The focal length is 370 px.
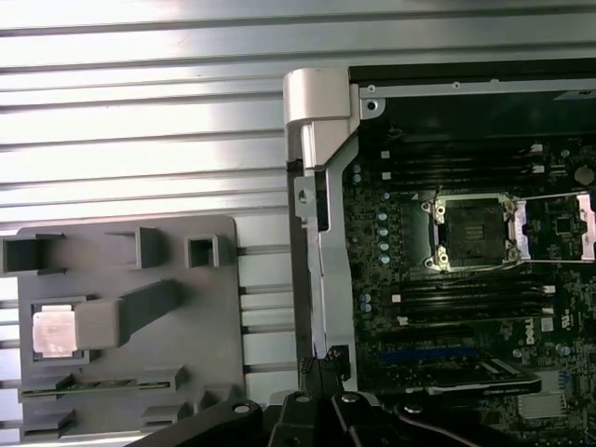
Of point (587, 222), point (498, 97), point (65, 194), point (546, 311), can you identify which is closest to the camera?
point (498, 97)

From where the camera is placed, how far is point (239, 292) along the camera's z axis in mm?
375

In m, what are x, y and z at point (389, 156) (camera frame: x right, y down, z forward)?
(0.087, -0.067, 0.346)

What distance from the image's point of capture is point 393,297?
34.0 cm

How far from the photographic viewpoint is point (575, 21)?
1.260 feet

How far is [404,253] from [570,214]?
0.174m

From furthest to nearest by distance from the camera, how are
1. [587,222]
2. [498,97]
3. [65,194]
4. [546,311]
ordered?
[65,194] → [546,311] → [587,222] → [498,97]

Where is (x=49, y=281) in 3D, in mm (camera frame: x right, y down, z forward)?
(-247, 53, 364)

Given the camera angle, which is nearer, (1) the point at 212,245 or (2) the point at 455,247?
(1) the point at 212,245

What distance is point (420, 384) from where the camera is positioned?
295mm

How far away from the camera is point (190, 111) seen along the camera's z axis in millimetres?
378

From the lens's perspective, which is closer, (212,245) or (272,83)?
(212,245)

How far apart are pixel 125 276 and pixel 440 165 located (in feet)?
1.083

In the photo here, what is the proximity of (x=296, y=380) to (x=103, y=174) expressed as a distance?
0.287 metres

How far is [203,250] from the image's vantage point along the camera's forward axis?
355 mm

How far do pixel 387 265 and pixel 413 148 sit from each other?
0.118 metres

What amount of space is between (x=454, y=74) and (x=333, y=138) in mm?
80

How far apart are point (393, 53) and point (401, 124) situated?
0.126 m

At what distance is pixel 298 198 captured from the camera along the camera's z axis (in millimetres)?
224

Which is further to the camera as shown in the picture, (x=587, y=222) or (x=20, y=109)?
(x=20, y=109)

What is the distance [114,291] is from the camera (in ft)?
1.200

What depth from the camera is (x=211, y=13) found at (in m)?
0.381

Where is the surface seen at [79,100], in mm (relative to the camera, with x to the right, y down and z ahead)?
(-224, -133, 377)
